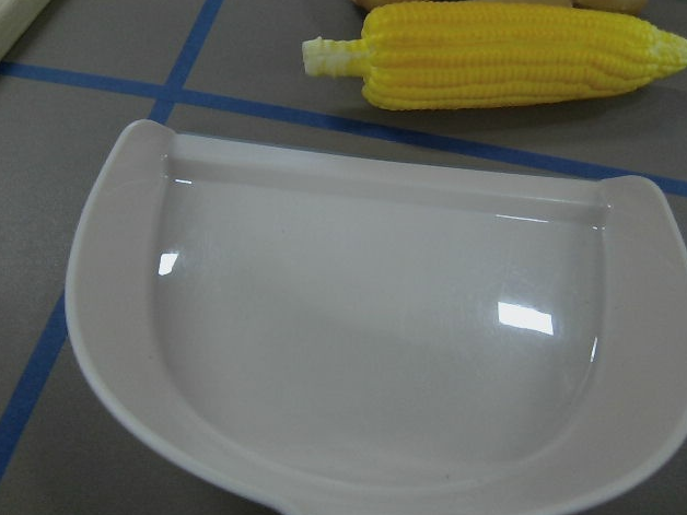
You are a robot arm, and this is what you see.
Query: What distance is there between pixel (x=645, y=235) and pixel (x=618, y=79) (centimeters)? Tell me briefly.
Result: The distance from pixel (x=645, y=235) to pixel (x=618, y=79) is 9.4 cm.
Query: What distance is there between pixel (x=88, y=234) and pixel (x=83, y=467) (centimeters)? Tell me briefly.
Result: The distance from pixel (x=88, y=234) to pixel (x=83, y=467) is 8.5 cm.
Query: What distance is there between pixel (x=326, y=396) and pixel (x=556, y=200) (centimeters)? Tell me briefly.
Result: The distance from pixel (x=326, y=396) to pixel (x=556, y=200) is 14.3 cm.
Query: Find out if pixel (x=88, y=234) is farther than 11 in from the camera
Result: No.
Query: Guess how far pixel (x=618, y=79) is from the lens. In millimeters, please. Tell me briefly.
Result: Looking through the camera, pixel (x=618, y=79) is about 260 mm away.
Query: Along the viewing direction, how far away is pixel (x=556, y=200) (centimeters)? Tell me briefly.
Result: From where the picture was taken, pixel (x=556, y=200) is about 24.4 cm away.
